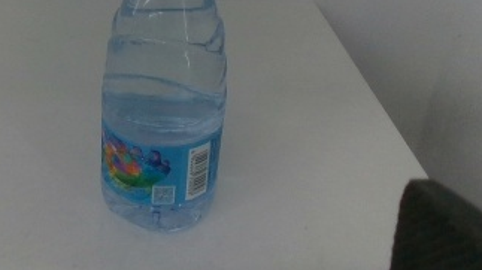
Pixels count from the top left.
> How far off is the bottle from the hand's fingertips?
20.9 cm
